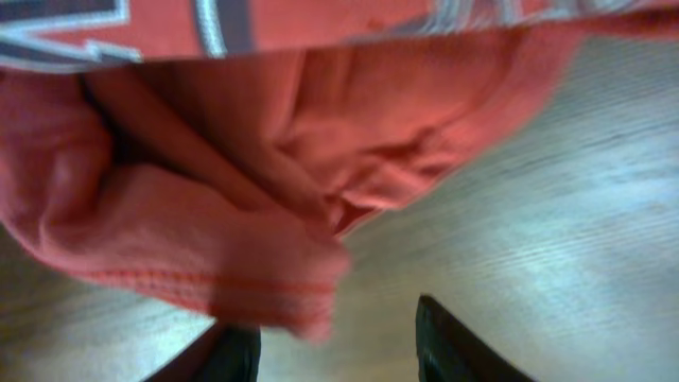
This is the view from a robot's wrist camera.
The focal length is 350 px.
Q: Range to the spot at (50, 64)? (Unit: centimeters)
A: It's about 7.4 centimeters away.
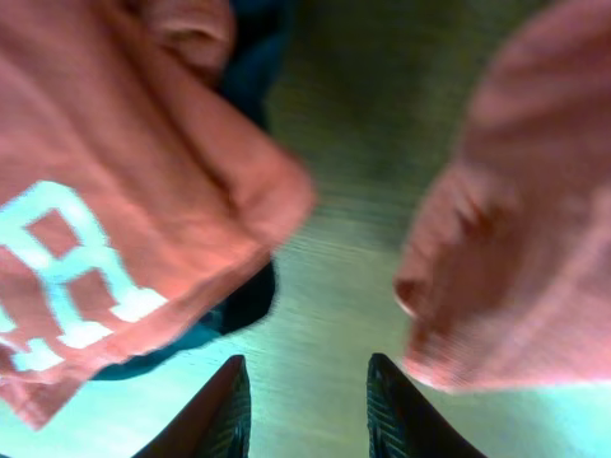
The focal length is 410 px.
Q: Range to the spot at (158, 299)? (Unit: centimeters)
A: It's about 13.0 centimeters away.
